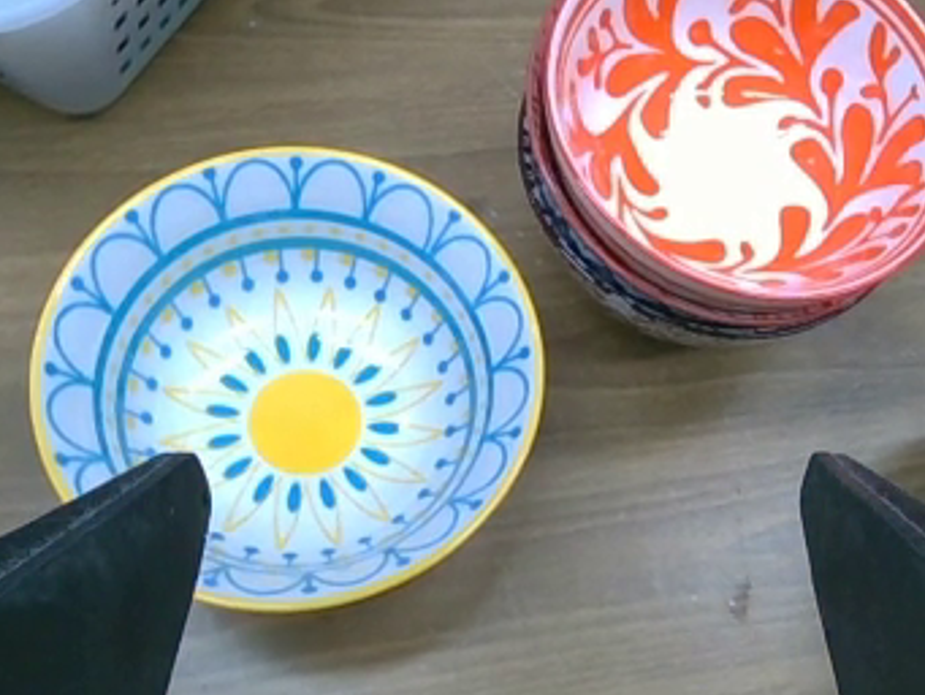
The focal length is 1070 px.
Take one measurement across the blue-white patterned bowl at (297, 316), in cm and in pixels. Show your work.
Physical size: about 12.0 cm
Opposite edges: (96, 229), (486, 514)
Size in the image = sqrt((486 - 96)^2 + (514 - 229)^2) = 483 px
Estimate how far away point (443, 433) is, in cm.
29.7
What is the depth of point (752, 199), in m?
0.317
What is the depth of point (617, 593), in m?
0.316
